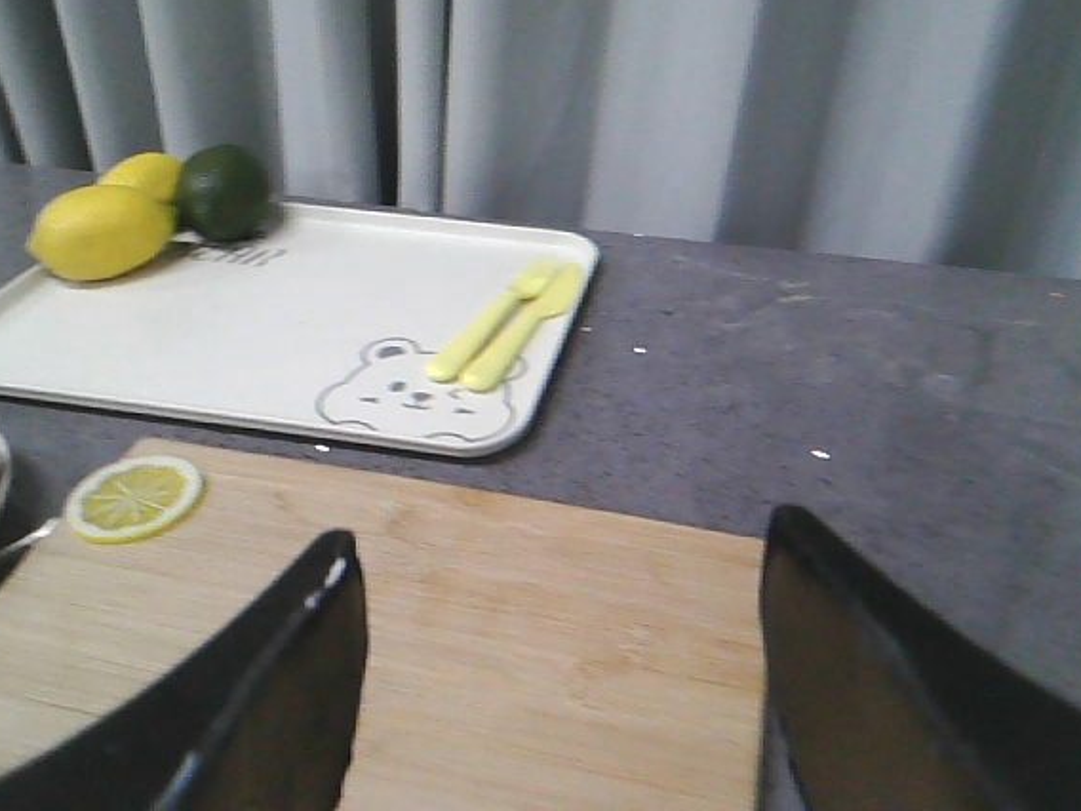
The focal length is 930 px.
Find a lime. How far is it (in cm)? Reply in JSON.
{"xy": [225, 183], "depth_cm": 66.8}
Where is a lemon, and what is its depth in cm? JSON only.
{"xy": [132, 497], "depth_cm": 44.1}
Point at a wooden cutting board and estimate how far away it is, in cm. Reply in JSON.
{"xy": [564, 659], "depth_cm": 37.3}
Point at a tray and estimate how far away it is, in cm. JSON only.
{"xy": [301, 330], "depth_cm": 59.8}
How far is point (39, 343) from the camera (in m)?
0.573
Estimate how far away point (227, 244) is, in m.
0.699
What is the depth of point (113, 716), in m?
0.075
